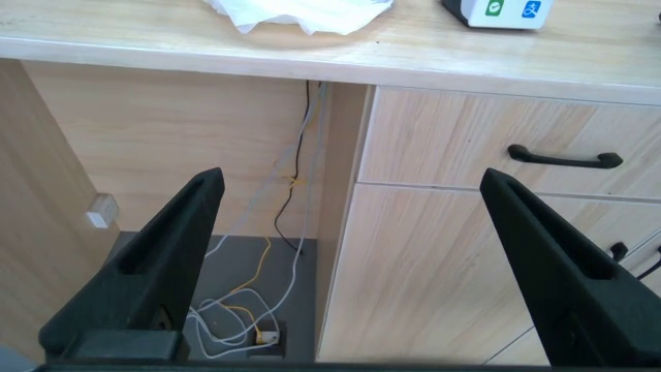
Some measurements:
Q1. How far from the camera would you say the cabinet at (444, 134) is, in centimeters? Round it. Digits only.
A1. 38

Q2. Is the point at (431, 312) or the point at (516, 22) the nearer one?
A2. point at (516, 22)

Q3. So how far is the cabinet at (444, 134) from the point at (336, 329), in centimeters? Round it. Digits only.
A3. 51

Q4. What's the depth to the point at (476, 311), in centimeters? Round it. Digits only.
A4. 69

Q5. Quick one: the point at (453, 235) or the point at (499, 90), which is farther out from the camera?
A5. point at (453, 235)

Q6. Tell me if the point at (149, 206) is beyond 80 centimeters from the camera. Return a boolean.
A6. True

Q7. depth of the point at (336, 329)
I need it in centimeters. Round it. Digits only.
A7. 72

